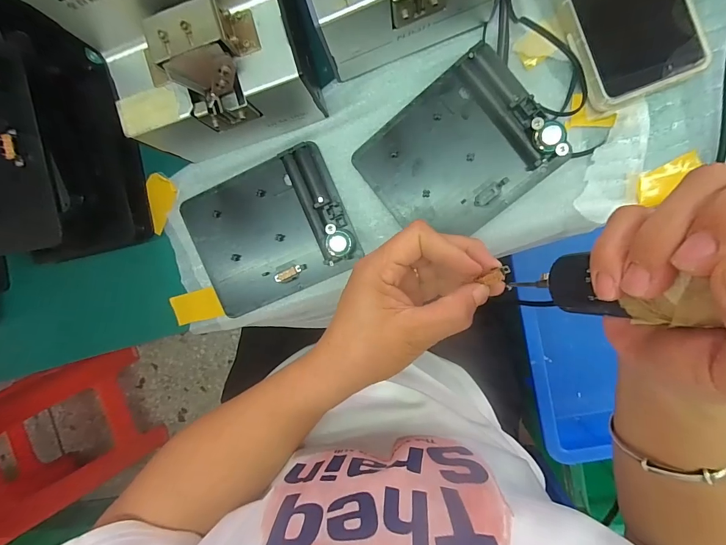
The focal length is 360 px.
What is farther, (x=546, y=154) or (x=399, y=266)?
(x=546, y=154)

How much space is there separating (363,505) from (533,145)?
26.0cm

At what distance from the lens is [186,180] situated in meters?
0.315

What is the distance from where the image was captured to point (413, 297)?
0.268 meters

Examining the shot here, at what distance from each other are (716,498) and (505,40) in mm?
330

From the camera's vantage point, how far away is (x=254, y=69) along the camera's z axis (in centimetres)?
22.9

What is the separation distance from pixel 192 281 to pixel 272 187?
0.110 metres

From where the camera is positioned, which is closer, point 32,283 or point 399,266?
point 399,266

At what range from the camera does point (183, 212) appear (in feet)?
1.040

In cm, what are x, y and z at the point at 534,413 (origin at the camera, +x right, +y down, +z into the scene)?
(21.8, 17.9, 46.1)

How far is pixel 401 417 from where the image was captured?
1.051ft

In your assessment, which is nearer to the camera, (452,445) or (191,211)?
(452,445)

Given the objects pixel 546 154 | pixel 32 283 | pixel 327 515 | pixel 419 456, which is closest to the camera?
pixel 327 515

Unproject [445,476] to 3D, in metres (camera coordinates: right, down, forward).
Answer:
(0.050, 0.123, 0.220)

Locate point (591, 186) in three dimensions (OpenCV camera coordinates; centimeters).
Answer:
(17.1, -6.4, 27.2)

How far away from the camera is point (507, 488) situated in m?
0.224

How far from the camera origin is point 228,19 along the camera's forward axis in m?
0.218

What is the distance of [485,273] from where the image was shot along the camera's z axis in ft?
0.763

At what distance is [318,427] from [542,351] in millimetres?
290

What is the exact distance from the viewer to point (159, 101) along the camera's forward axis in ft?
0.755

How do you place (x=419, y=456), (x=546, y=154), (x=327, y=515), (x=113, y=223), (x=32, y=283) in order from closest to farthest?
(x=327, y=515)
(x=419, y=456)
(x=546, y=154)
(x=113, y=223)
(x=32, y=283)

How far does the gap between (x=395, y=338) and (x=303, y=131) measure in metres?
0.187

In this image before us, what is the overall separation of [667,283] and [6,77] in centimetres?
37.2
